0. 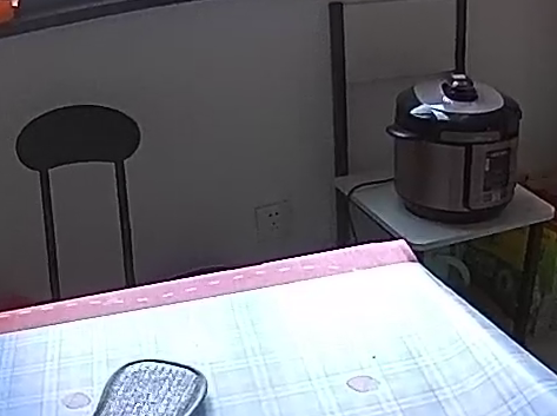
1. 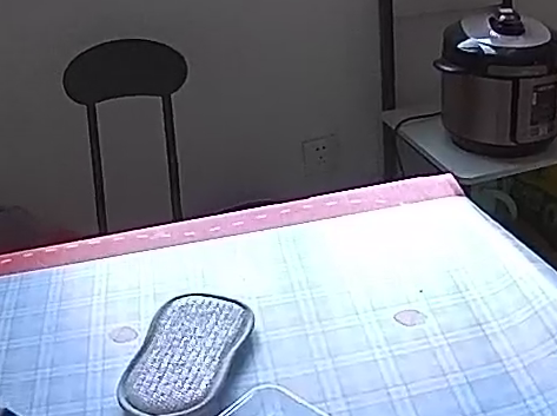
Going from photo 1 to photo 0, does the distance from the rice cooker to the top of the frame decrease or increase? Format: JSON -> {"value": "increase"}
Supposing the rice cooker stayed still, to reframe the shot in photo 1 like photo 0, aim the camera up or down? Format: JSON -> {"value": "up"}
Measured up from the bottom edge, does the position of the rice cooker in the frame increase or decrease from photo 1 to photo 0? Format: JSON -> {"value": "decrease"}
